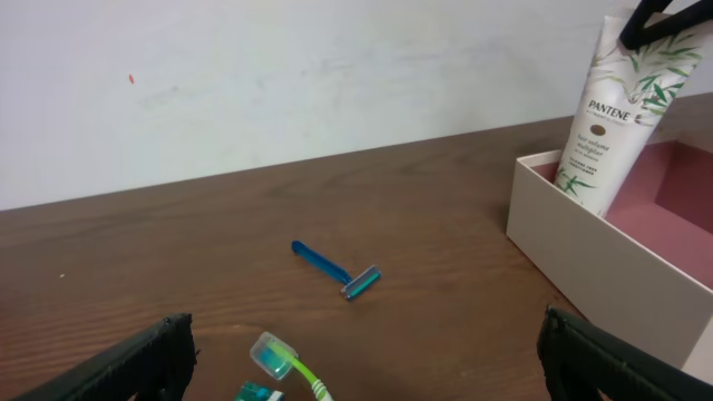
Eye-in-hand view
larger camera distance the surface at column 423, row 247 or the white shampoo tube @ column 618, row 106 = the surface at column 423, row 247
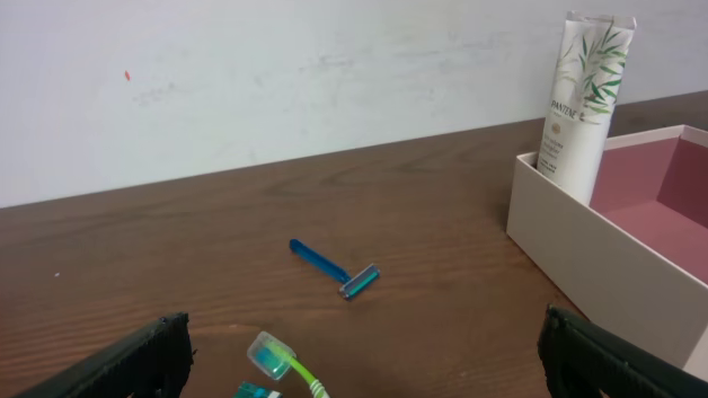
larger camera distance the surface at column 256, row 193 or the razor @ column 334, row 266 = the surface at column 256, row 193
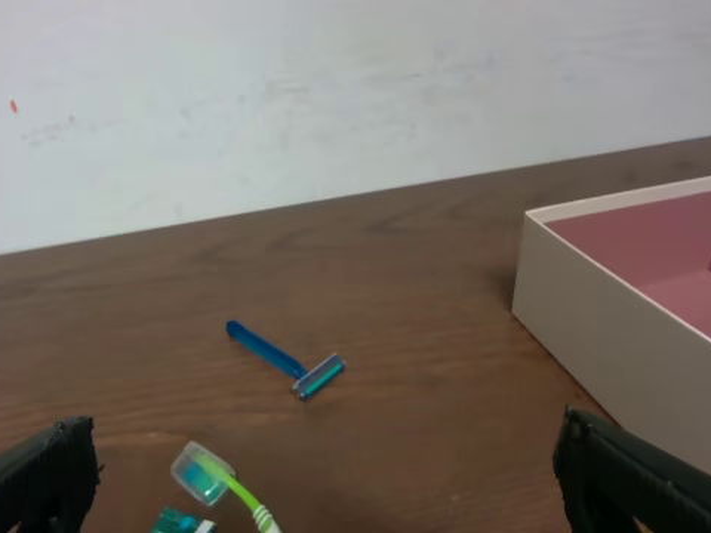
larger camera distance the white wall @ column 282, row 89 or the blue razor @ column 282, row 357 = the white wall
